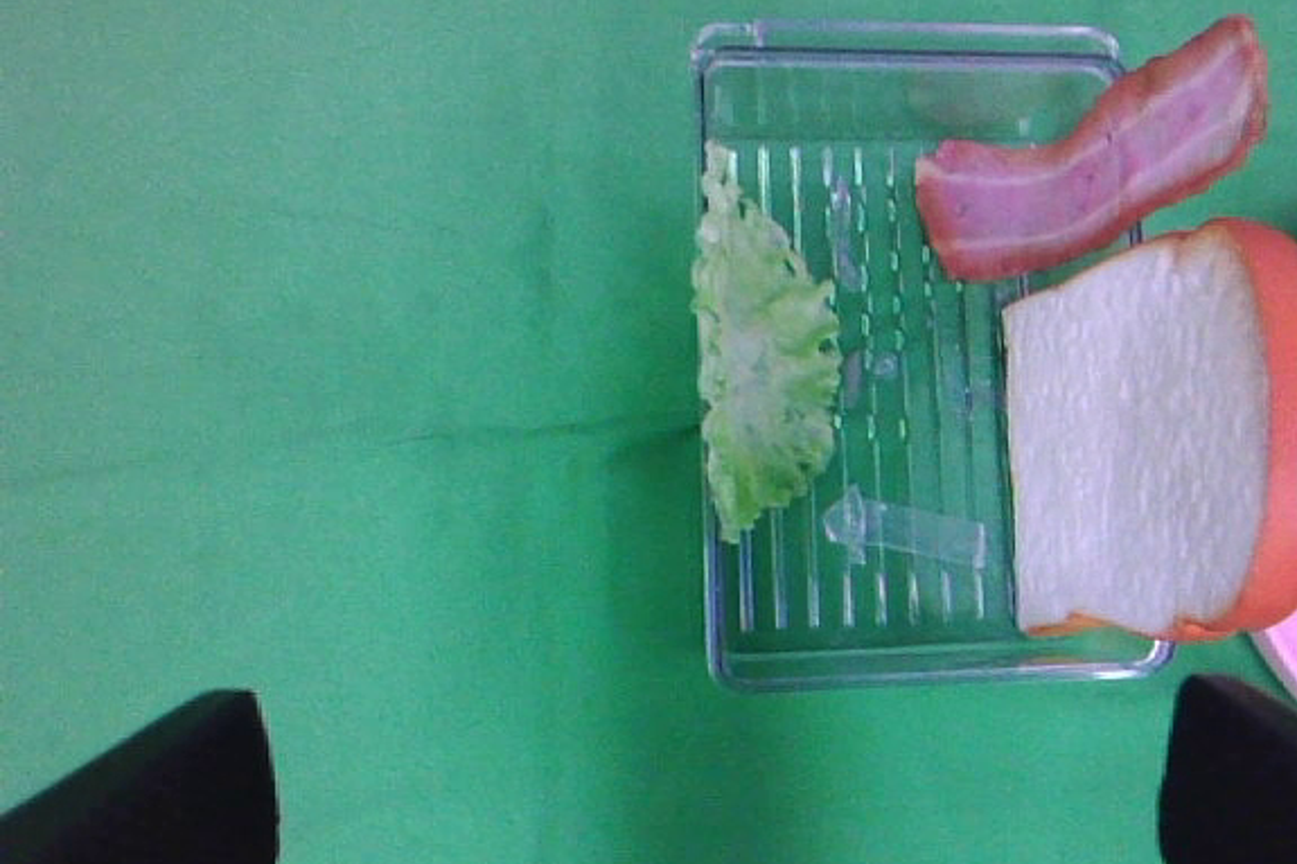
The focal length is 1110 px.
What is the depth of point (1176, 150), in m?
0.313
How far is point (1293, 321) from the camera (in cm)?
24.3
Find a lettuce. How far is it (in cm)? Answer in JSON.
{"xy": [770, 377], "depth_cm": 36.2}
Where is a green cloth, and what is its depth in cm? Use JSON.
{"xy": [348, 339], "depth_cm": 35.2}
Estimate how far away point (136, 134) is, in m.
0.353
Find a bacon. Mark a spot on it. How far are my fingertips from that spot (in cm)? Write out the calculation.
Where the fingertips would meet: pixel (716, 762), depth ≈ 12.1 cm
Bacon: pixel (1176, 125), depth ≈ 31.3 cm
Forward = object depth - fingertip depth = 31.3 - 12.1 = 19.2 cm
Right of the fingertips ≈ 12.8 cm
Down from the fingertips ≈ -12.8 cm
Total distance = √(forward² + right² + down²) = √(19.2² + 12.8² + (-12.8)²) = 26.4 cm
